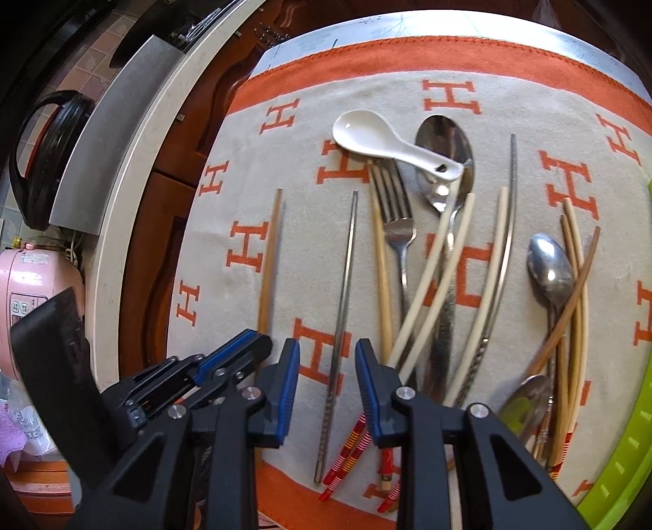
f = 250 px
Question: Distance of pixel column 225, row 143 relative to pixel column 116, row 233? In cm, please. Roughly is fine.
Answer: The distance is about 18 cm.

Question: What's the camera's distance to pixel column 333, row 136? In cm, please. Roughly is fine.
Answer: Approximately 17 cm.

Question: Estimate how far from the lens pixel column 371, row 111 is. In cm, please. Roughly is fine.
Answer: About 16 cm from the camera.

Question: Does the gap between the lens and pixel column 225, row 143 exceed 56 cm? (Y/N)
Answer: N

Question: For this photo, is pixel column 116, row 233 or pixel column 146, row 270 closer to the camera?
Answer: Pixel column 116, row 233 is closer to the camera.

Question: Pixel column 438, row 370 nearer to the lens than pixel column 153, row 114? (Y/N)
Answer: Y

